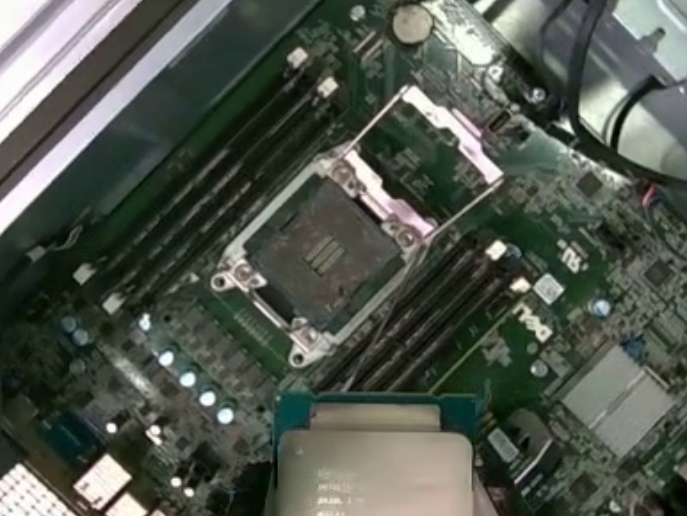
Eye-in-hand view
Query: Say how far the surface at [175, 194] is from the open socket near [315, 248].
Result: 3.0 inches
Query: Depth estimate for the surface at [632, 438], please.
Result: 14.2 inches
Query: Estimate the camera's range to the open socket near [315, 248].
Result: 14.0 inches
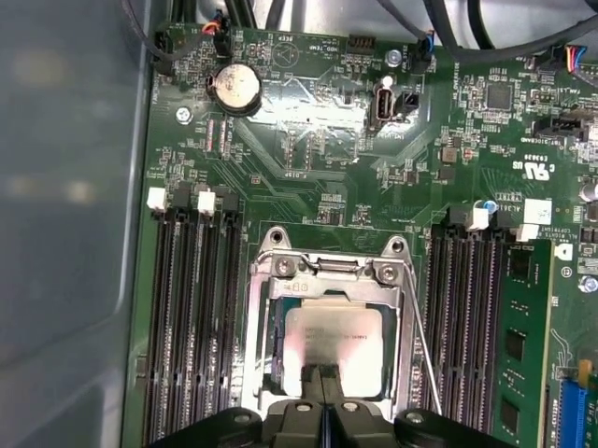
Query: Say how far the cpu near [336, 329] is from the motherboard socket near [263, 337].
Result: 1.3 inches
Query: Depth estimate for the cpu near [336, 329], please.
Result: 6.3 inches
Query: Estimate the camera's range to the surface at [205, 325].
Result: 6.5 inches
